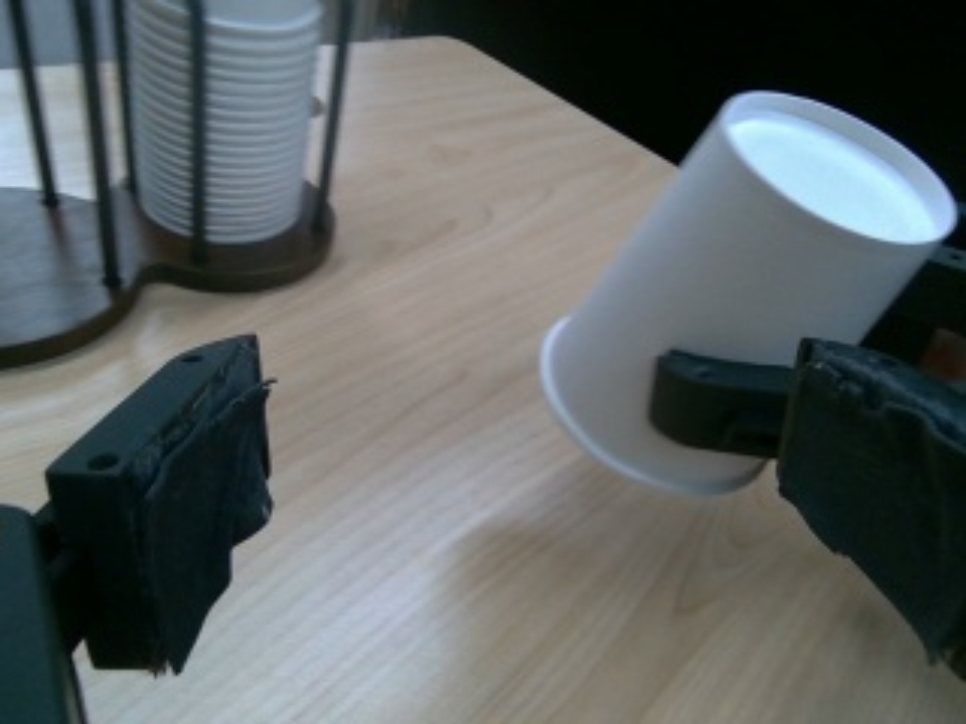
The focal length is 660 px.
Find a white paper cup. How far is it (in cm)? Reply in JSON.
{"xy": [804, 215], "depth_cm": 13.6}
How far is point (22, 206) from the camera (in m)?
0.288
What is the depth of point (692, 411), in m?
0.155
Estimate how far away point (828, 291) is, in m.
0.145
